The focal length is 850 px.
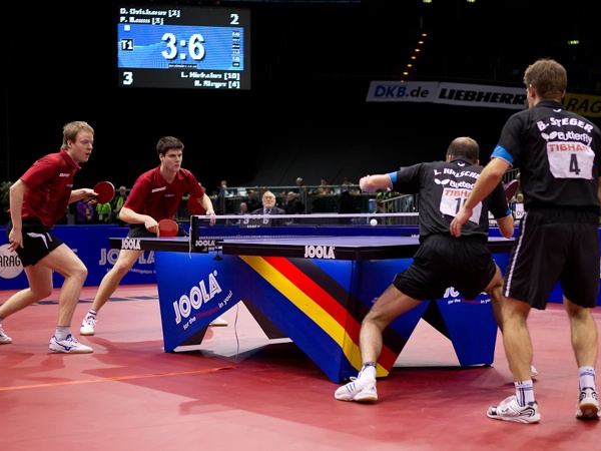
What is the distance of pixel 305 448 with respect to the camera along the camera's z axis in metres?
4.05

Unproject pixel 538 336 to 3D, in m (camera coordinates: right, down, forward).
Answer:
(2.26, 1.05, 8.08)

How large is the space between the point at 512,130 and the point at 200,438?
2.27 m

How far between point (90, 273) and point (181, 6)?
7.16m

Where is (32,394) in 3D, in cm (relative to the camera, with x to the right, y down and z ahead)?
(-168, 106, 537)

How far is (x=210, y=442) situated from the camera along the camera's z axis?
4.15 metres

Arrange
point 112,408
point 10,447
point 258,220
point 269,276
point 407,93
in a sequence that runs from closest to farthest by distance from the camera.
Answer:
1. point 10,447
2. point 112,408
3. point 269,276
4. point 258,220
5. point 407,93

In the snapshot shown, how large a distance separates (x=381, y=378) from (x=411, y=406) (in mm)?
904

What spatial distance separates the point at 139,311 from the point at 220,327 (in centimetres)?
185

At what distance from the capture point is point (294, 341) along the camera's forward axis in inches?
235

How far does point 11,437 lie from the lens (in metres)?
4.27

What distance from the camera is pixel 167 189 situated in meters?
8.02

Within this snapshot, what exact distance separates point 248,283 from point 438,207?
1665 mm

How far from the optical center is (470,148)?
552 centimetres

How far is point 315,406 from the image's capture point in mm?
4976

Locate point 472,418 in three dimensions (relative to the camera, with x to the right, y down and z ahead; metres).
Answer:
(0.95, 1.06, 4.69)

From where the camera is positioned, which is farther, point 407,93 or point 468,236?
point 407,93

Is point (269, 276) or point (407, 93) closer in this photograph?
point (269, 276)

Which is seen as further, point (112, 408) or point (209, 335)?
point (209, 335)

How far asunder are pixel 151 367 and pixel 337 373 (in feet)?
5.10

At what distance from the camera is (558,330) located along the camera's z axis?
8515mm

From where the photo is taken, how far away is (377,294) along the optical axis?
574 cm

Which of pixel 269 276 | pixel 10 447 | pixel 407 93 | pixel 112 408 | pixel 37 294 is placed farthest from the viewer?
pixel 407 93
